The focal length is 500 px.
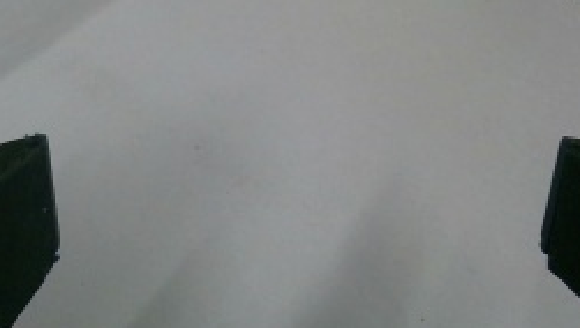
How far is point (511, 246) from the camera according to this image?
0.161 m

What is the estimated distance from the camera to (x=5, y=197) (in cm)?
6.9

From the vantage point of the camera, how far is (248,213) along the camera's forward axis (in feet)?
0.484

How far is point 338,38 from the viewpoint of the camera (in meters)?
0.200

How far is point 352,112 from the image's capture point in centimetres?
17.9

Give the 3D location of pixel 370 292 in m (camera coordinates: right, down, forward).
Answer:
(0.022, 0.035, 0.142)

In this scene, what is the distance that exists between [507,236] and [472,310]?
0.030m

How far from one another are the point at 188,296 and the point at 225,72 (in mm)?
81

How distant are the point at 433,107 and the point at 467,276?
65mm

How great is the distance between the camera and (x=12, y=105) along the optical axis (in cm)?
15.1

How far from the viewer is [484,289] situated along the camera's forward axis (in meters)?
0.150

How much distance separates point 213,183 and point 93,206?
0.115 feet

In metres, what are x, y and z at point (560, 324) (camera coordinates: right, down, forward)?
(0.075, 0.044, 0.149)

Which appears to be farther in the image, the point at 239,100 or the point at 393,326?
the point at 239,100

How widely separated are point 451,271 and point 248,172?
0.216 feet

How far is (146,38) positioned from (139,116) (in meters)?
0.037

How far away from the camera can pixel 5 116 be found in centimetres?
14.8

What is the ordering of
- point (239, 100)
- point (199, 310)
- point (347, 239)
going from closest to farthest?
point (199, 310) < point (347, 239) < point (239, 100)

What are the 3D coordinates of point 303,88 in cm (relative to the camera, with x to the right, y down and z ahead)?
(0.5, -2.7, 18.0)

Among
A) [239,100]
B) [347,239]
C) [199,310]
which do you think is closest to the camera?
[199,310]

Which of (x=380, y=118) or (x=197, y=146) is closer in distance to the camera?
(x=197, y=146)

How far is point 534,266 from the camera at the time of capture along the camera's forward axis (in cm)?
15.8
